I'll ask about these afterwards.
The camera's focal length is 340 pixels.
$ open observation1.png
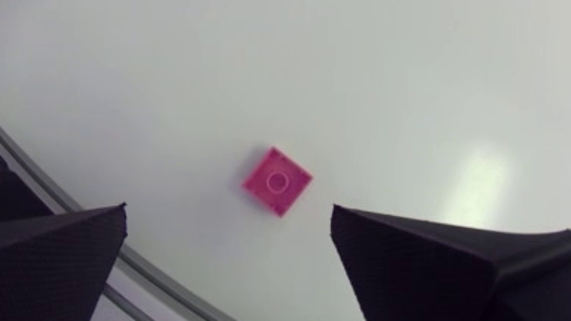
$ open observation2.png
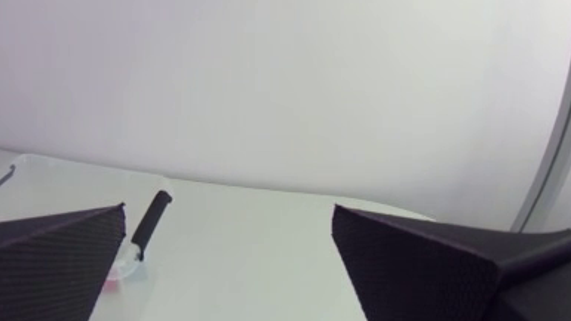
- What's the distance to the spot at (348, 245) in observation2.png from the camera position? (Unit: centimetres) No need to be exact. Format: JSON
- {"answer_cm": 10}
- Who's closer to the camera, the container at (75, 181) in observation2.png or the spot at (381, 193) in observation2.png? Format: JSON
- {"answer": "container at (75, 181) in observation2.png"}
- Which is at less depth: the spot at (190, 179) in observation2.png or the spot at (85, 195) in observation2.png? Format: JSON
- {"answer": "spot at (85, 195) in observation2.png"}
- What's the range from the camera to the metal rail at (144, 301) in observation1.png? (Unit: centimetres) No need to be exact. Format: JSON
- {"answer_cm": 19}
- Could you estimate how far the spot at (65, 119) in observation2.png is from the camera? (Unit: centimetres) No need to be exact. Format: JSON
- {"answer_cm": 69}
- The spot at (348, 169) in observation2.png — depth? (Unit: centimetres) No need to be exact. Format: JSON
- {"answer_cm": 78}
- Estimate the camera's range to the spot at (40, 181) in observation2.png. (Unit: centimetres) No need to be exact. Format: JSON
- {"answer_cm": 50}
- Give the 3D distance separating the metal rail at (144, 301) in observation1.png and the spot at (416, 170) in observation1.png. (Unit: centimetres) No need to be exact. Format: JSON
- {"answer_cm": 20}
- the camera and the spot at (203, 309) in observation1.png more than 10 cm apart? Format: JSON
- {"answer": true}
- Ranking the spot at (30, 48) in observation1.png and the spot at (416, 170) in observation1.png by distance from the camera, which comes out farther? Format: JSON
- {"answer": "spot at (30, 48) in observation1.png"}
